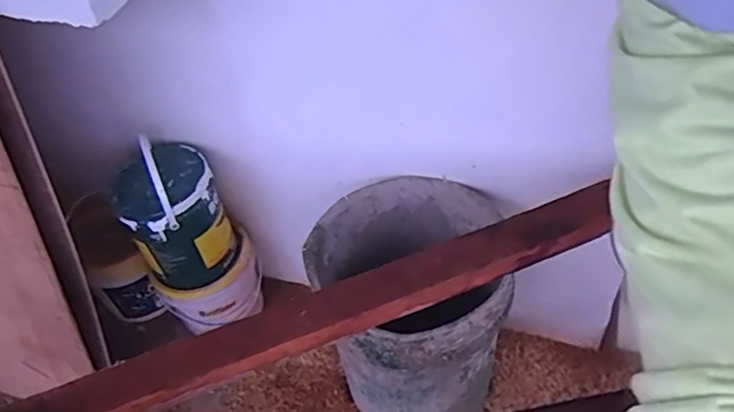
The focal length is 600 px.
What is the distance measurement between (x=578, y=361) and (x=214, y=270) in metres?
0.702

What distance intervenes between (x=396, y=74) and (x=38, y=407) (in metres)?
0.854

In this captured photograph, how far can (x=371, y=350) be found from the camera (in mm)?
809

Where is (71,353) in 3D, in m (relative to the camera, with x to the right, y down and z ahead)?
(-0.482, 0.241, 0.972)

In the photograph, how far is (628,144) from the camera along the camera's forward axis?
0.985 ft

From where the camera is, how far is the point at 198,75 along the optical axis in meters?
1.033

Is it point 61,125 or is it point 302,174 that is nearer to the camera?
point 61,125

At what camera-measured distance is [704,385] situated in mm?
270

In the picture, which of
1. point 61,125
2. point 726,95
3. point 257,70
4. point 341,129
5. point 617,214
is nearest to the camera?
point 726,95

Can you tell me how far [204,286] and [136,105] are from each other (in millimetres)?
341

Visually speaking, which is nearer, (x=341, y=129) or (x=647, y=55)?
(x=647, y=55)

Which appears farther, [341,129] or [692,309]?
[341,129]

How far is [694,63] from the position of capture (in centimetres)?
27.3

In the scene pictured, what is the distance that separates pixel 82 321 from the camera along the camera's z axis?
0.953 m

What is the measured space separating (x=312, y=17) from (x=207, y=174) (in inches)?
13.05

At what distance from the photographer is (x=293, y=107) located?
1.176 m

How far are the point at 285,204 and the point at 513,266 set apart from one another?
0.693m

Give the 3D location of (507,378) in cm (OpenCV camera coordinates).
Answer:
(26.3, 32.3, 111.6)

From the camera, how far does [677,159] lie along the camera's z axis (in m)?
0.281

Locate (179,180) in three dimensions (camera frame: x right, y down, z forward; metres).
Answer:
(-0.312, -0.042, 0.996)

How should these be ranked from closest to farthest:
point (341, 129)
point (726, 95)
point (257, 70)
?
point (726, 95), point (257, 70), point (341, 129)

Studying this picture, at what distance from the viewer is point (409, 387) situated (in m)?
0.868
